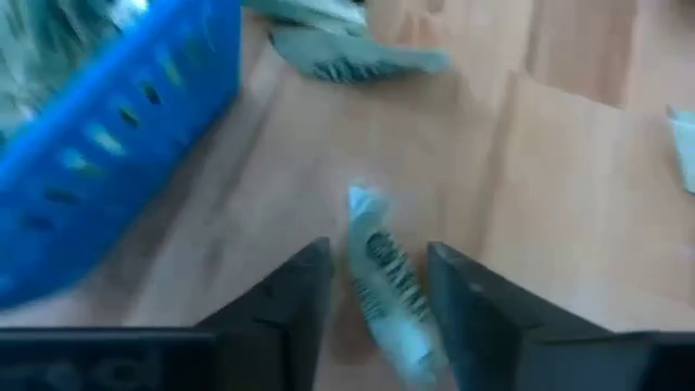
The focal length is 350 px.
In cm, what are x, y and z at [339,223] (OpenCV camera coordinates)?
(-0.3, 0.7, 10.6)

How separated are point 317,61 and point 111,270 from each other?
9.0 centimetres

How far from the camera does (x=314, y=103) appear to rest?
0.380ft

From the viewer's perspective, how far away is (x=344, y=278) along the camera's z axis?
0.336 ft

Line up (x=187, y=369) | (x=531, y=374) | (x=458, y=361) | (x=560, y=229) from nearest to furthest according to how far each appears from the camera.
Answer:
1. (x=187, y=369)
2. (x=531, y=374)
3. (x=458, y=361)
4. (x=560, y=229)

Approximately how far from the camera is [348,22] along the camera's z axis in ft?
0.376

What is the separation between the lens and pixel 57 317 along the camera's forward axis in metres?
0.096

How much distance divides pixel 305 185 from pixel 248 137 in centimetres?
2.4

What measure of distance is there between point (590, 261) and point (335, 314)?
8.0 centimetres

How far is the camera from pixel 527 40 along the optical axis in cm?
12.8

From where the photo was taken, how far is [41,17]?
3.59 inches

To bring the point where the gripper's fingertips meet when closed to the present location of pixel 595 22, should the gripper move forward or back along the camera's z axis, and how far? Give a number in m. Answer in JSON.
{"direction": "forward", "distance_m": 0.022}

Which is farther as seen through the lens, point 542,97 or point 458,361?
point 542,97

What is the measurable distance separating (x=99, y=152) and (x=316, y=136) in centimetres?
6.0

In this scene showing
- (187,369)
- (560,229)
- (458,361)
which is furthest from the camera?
(560,229)

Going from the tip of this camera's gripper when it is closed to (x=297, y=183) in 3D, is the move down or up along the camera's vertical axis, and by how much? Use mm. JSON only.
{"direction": "up", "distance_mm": 24}

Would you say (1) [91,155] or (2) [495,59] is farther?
(2) [495,59]

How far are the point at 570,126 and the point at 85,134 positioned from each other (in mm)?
136

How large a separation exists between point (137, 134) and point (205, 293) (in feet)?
0.155

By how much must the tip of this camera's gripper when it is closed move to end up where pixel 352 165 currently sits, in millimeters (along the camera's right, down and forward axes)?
(-9, -29, 1)

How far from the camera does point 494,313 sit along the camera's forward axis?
0.228ft

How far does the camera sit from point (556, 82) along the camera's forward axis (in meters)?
0.124

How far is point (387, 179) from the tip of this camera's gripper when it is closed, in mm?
25

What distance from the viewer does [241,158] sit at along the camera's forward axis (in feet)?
0.360

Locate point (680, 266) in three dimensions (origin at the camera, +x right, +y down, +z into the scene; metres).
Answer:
(0.103, 0.021, 0.109)

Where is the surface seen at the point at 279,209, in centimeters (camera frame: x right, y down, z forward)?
(-2.1, 0.3, 10.6)

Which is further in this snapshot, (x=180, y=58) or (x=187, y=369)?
(x=180, y=58)
